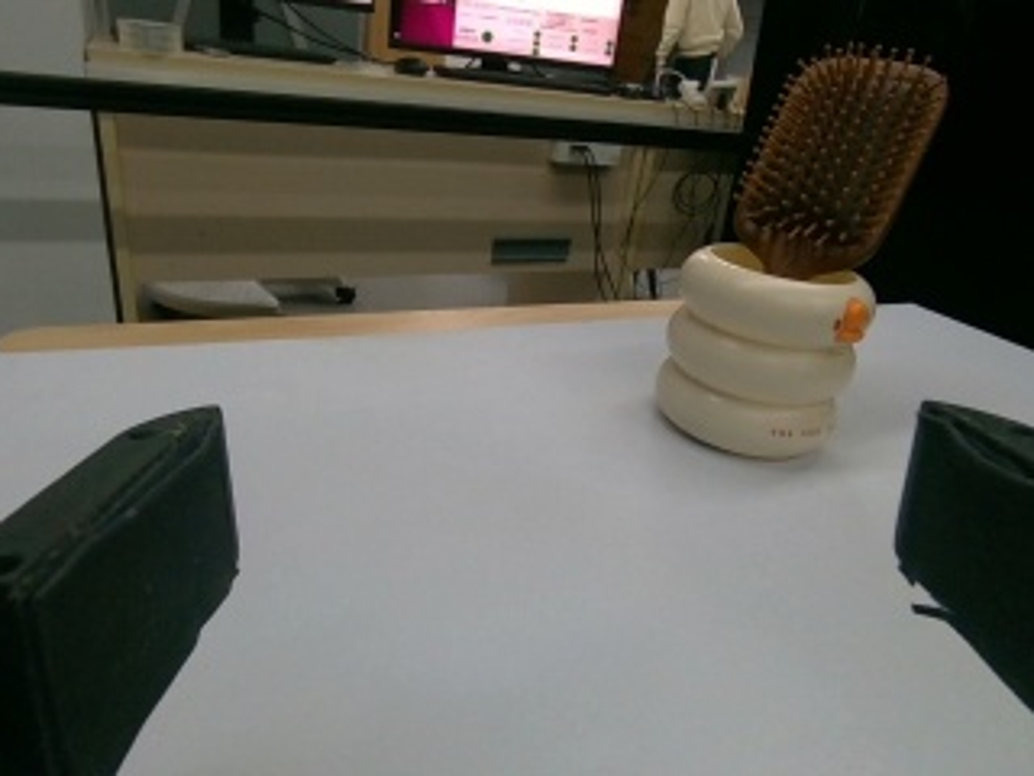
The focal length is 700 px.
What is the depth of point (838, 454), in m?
0.399
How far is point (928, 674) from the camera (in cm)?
25.0
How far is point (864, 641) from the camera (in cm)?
26.1
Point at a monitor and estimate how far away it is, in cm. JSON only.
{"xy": [489, 40], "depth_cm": 172.9}
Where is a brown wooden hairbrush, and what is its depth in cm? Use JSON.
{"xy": [844, 137], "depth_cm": 37.1}
